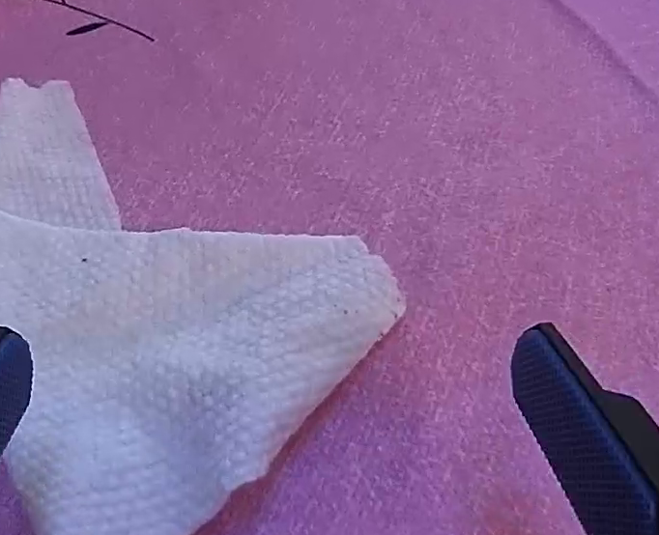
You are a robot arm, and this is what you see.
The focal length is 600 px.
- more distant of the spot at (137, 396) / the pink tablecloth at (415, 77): pink tablecloth at (415, 77)
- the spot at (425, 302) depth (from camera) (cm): 16.3
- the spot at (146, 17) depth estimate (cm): 23.3
